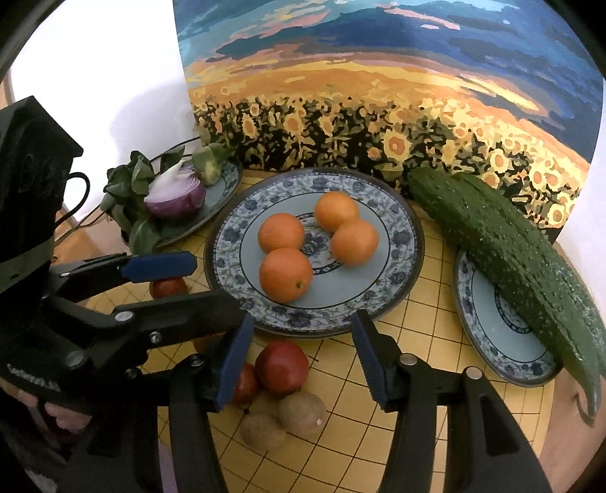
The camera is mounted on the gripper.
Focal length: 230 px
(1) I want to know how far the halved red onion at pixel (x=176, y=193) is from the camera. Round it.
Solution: 19 centimetres.
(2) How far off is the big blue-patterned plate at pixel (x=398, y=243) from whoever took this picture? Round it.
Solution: 18 centimetres.
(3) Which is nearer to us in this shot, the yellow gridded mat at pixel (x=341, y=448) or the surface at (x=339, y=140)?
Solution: The yellow gridded mat at pixel (x=341, y=448).
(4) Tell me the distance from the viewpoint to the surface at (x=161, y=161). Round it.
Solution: 23 centimetres.
